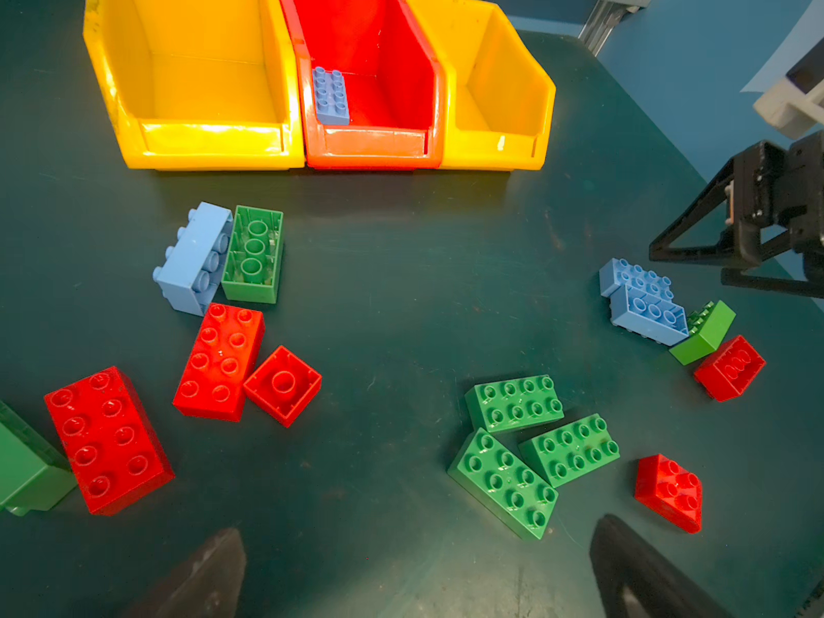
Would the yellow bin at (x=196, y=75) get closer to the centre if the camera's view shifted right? no
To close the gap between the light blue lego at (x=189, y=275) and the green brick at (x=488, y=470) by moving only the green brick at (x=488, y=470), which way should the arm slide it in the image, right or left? left
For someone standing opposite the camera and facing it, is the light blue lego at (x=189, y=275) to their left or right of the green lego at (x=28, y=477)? left
